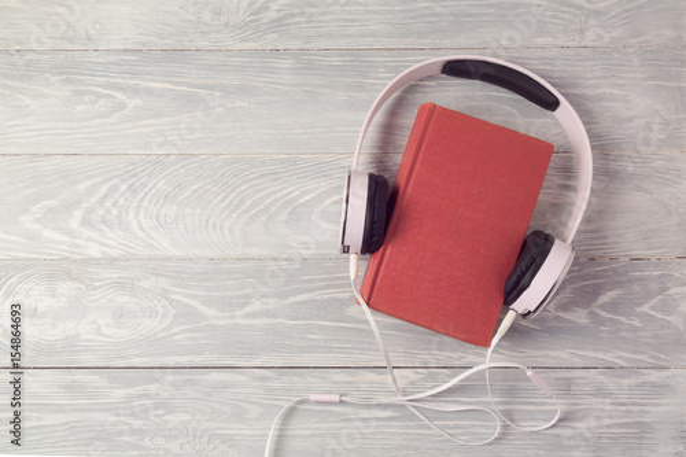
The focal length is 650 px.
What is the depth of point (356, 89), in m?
0.628
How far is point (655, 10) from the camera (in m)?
0.632
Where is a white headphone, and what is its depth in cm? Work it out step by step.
Pixel: (531, 258)
Edge pixels: (421, 417), (509, 63)
Span in the image = sqrt((509 - 421)^2 + (417 - 63)^2) = 365 px
Real span: about 31.0 cm
Distance from the camera = focal length * real span / span in the image = 650 * 31.0 / 365 = 55.2 cm
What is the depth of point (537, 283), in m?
0.541
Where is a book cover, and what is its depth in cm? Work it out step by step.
Pixel: (454, 224)
Edge pixels: (424, 325), (487, 122)
Span in the image = sqrt((487 - 424)^2 + (325 - 122)^2) = 213 px
Real span: about 18.8 cm
Distance from the camera = focal length * real span / span in the image = 650 * 18.8 / 213 = 57.4 cm
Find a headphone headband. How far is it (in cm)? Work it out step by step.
Pixel: (515, 85)
Edge pixels: (413, 66), (592, 157)
Span in the image = sqrt((592 - 413)^2 + (157 - 66)^2) = 201 px
Real span: about 18.0 cm
Distance from the camera = focal length * real span / span in the image = 650 * 18.0 / 201 = 58.2 cm
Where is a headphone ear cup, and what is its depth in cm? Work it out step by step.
Pixel: (375, 214)
Edge pixels: (371, 253), (379, 174)
Span in the image = sqrt((379 - 371)^2 + (253 - 174)^2) = 79 px
Real span: about 6.6 cm
Distance from the camera = focal length * real span / span in the image = 650 * 6.6 / 79 = 54.3 cm
